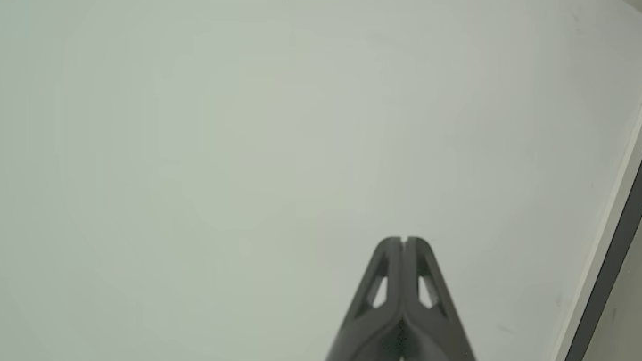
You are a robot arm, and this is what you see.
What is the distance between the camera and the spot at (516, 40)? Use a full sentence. The camera's distance to the spot at (516, 40) comes out to 0.584 m.
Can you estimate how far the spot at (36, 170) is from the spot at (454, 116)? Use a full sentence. The actual distance between the spot at (454, 116) and the spot at (36, 170) is close to 0.635 m.
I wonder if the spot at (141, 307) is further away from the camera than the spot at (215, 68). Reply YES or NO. YES
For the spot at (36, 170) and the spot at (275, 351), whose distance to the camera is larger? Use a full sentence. Comparing the spot at (275, 351) and the spot at (36, 170), the more distant object is the spot at (275, 351).
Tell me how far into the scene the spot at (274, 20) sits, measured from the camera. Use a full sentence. The spot at (274, 20) is at a depth of 0.615 m.
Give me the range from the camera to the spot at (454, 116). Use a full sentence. From the viewpoint of this photo, the spot at (454, 116) is 0.638 m away.
